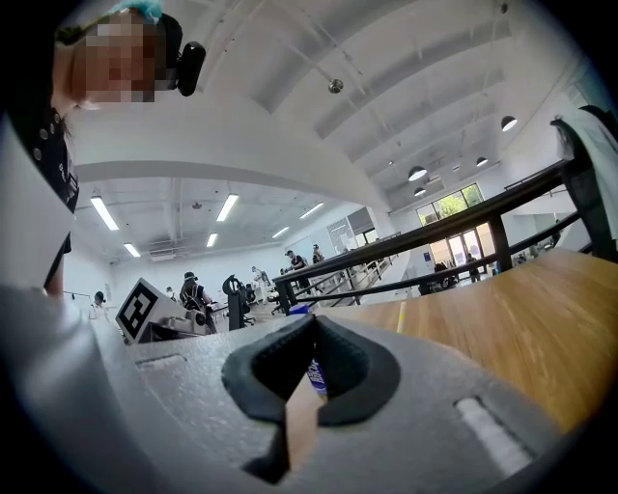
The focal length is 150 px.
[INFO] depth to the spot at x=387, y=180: 549.3 cm.
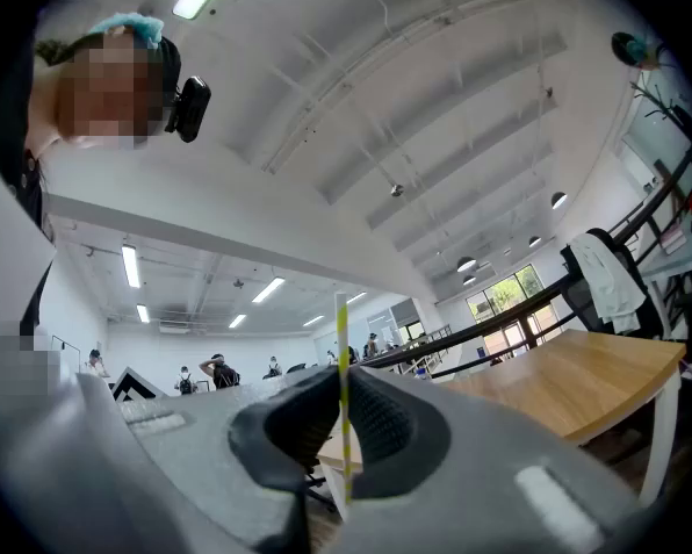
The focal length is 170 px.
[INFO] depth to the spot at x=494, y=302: 555.6 cm.
